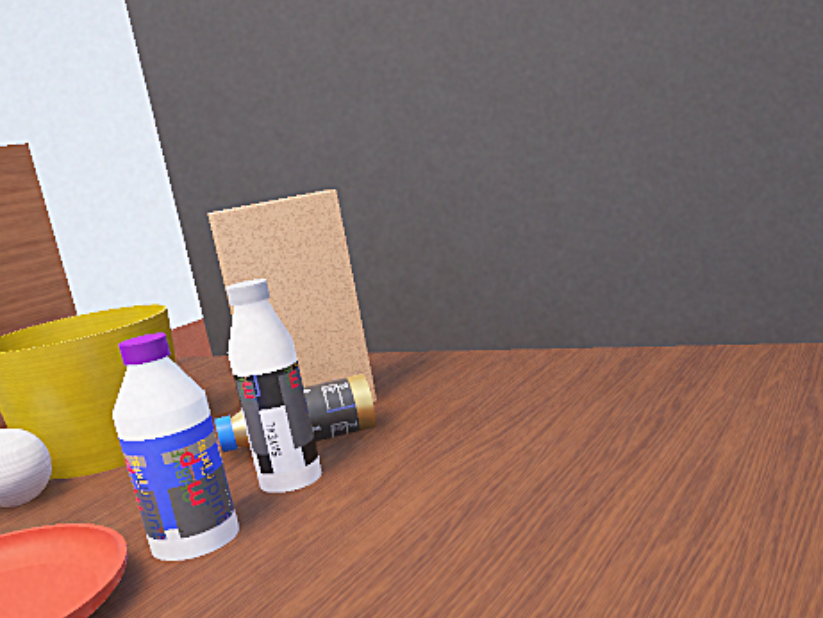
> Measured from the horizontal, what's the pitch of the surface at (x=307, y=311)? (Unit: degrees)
90
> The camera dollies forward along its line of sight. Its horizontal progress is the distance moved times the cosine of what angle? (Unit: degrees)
11
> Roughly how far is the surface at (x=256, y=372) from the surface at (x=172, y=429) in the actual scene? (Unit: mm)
96
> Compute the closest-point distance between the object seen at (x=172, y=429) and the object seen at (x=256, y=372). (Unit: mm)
46
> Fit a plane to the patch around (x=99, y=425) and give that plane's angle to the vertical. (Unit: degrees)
6
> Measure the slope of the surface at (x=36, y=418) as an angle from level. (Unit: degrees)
84
